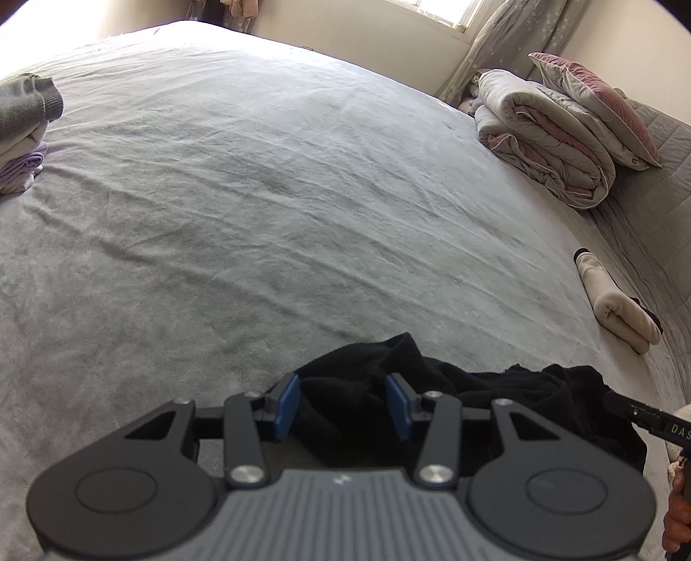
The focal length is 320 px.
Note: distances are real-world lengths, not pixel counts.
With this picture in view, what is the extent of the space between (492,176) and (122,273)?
0.715m

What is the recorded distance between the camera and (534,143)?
0.788 metres

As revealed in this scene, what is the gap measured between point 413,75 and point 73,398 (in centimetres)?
251.5

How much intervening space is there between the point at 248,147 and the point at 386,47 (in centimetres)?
219.5

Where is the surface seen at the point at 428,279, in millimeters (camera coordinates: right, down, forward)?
(83, -23, 299)

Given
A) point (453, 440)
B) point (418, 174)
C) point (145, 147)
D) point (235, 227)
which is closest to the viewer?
point (453, 440)

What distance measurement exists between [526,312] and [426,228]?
0.511 feet

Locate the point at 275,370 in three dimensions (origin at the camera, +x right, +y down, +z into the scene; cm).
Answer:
(-3.9, 4.0, 18.7)

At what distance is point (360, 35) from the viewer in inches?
66.85

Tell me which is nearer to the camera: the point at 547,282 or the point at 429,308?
the point at 429,308

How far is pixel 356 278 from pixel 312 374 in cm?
11.2

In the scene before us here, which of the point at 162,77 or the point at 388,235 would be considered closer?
the point at 388,235

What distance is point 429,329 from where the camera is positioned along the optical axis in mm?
257

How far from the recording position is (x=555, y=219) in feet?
2.104

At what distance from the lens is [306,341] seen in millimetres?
209

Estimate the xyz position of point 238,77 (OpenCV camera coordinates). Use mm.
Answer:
(-216, -479, 535)

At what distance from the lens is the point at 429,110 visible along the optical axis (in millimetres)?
896

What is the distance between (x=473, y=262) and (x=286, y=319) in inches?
9.65

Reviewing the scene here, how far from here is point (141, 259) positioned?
0.649 feet

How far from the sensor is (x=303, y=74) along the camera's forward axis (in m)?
0.699

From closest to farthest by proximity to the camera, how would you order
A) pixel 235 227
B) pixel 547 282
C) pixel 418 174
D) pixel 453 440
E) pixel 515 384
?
pixel 453 440 < pixel 515 384 < pixel 235 227 < pixel 547 282 < pixel 418 174

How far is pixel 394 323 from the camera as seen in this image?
0.247 meters

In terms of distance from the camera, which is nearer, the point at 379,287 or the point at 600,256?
the point at 379,287
